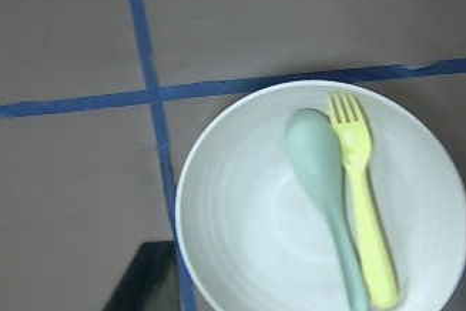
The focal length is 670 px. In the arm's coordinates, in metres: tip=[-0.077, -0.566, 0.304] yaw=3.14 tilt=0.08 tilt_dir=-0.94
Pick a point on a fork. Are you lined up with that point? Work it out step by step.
Fork: at (347, 114)
Spot straight below the gripper: (376, 85)
Offset right in the image ≈ -0.020 m
Offset up in the image ≈ -0.018 m
Image right, in the arm's axes = (cos(yaw), sin(yaw)) = (cos(3.14), sin(3.14)) = (-1.000, 0.002)
Image up, in the arm's axes = (-sin(yaw), cos(yaw)) = (-0.002, -1.000)
Move = offset right × image right + offset up × image up = -0.020 × (-1.000, 0.002) + (-0.018) × (-0.002, -1.000) = (0.020, 0.018) m
Goal = tip + move = (-0.077, -0.566) + (0.020, 0.018) = (-0.057, -0.548) m
Length of the move = √(0.020² + 0.018²) = 0.027 m
Lined up (within 0.02 m)? 0.027 ≥ 0.02, so no
